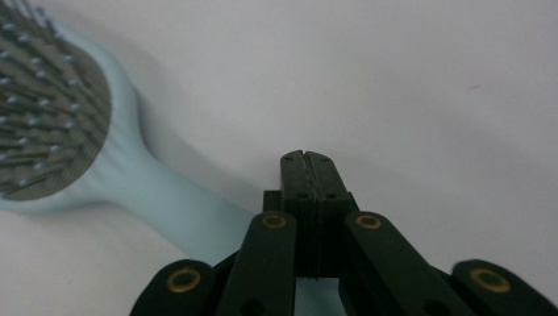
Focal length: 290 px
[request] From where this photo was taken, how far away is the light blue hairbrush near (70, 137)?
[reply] Depth: 5 inches.
